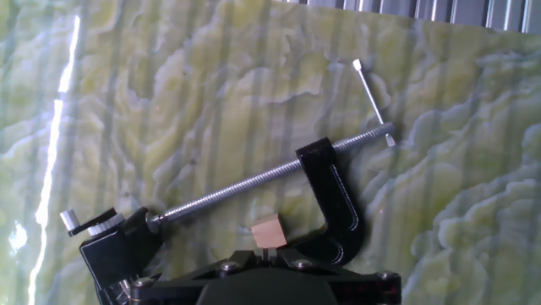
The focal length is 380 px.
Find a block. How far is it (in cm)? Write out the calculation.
Position in the image: (267, 231)
Endpoints: (254, 238), (281, 228)
Span in pixels = √((281 − 254)² + (238 − 228)²) = 29 px
True span ≈ 3.0 cm
Depth = focal length × true span ÷ span in pixels = 380 × 3.0 ÷ 29 = 39.3 cm
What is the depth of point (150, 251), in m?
0.36
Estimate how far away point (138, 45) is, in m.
0.40
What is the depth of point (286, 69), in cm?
40.2
